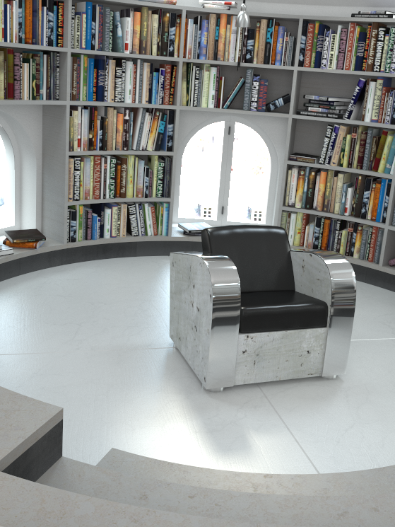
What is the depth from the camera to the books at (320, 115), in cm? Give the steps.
Edges: (296, 112), (343, 116)
Actual size parallel to the image plane ≈ 39.1 cm
Size in the image = √((343 − 296)² + (116 − 112)²) = 47 px
Focal length ≈ 630 px
Depth = focal length × actual size ÷ size in the image = 630 × 39.1 ÷ 47 = 524.1 cm
